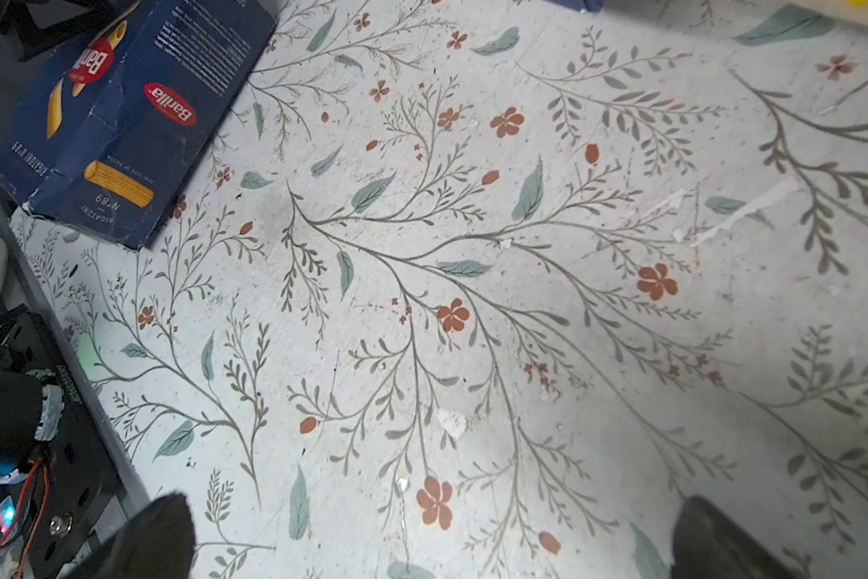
Input: Check whether the wider blue Barilla box seen at (124,94) sits less than 40 cm away from the jaw tips. (Y/N)
Output: Y
